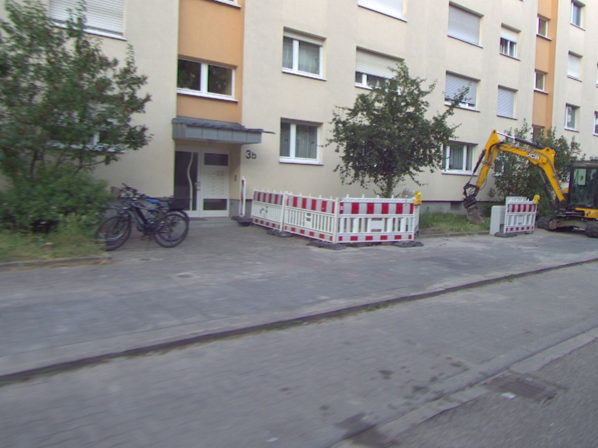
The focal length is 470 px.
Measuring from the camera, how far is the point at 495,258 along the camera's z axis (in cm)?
969

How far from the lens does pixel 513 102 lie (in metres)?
22.2

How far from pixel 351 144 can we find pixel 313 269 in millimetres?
5926

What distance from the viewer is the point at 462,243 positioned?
1172 centimetres

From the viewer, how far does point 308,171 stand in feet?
50.9

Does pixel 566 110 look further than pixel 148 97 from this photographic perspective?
Yes

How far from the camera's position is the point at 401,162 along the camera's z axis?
1377cm

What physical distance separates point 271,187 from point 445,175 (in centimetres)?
847

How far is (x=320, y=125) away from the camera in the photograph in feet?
51.9

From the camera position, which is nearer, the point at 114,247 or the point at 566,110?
the point at 114,247

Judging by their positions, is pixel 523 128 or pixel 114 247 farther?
pixel 523 128

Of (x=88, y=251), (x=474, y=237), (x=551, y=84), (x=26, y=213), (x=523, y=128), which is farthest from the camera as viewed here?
(x=551, y=84)

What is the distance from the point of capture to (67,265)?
7253 millimetres

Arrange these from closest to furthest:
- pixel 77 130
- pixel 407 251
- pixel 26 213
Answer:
pixel 26 213 → pixel 77 130 → pixel 407 251

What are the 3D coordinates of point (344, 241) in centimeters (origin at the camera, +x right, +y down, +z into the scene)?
(106, 40, 1087)

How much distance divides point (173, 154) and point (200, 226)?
2.32 meters

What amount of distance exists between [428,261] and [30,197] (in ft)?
24.2

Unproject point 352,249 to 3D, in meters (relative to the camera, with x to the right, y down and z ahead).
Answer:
(1.16, 0.52, 10.08)

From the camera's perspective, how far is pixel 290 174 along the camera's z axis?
15104mm

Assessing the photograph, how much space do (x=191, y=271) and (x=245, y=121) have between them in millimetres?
7715

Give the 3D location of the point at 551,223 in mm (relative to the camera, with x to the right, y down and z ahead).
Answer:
(8992, -29, 16473)

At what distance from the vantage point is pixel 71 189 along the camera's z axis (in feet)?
28.8

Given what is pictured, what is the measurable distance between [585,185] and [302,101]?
1014 cm
